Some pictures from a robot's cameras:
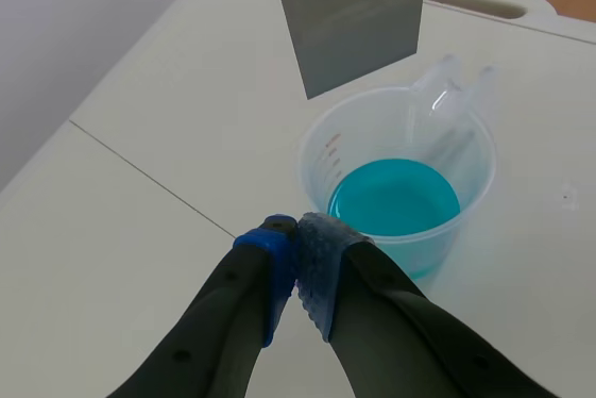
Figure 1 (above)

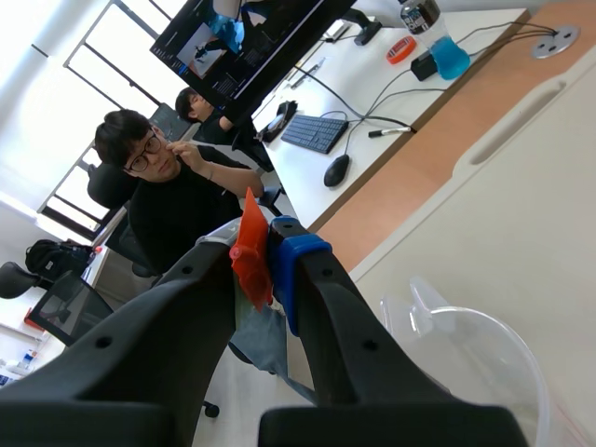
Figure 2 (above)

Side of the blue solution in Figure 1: right.
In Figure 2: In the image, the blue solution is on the right.
